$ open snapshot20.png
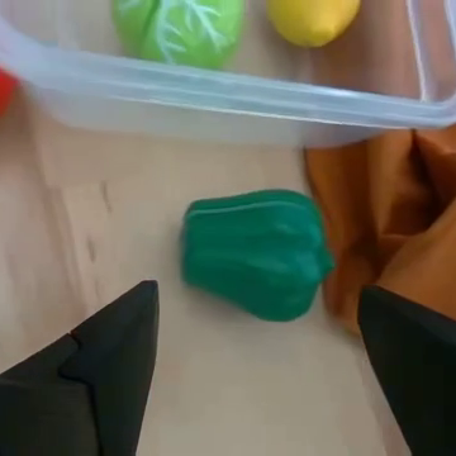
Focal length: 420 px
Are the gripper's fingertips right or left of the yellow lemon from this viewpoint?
left

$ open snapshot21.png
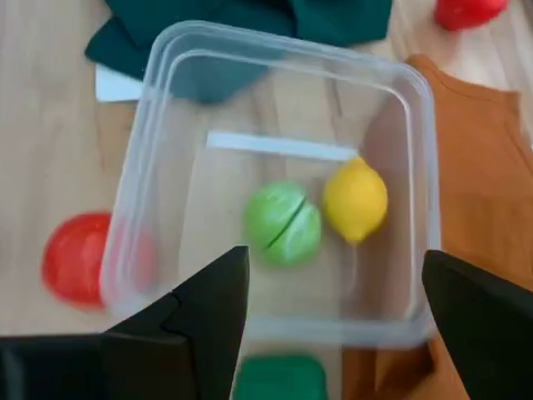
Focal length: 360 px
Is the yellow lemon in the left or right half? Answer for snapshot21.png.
right

